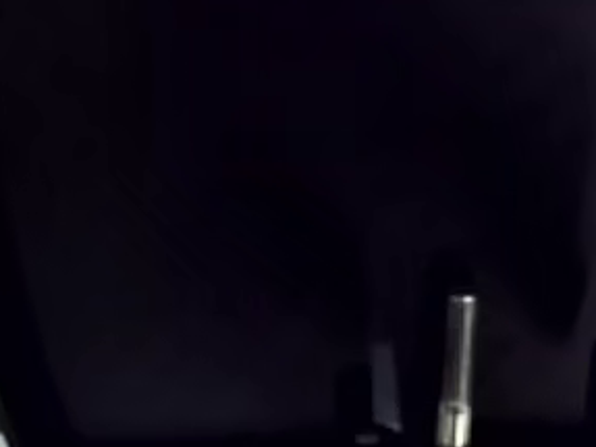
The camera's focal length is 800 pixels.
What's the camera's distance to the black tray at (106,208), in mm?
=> 171 mm
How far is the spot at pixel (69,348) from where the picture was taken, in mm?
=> 190 mm
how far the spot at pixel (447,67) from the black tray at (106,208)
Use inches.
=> 3.1 in
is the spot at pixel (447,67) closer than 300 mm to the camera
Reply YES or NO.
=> YES
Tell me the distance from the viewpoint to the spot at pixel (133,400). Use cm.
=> 19.6 cm
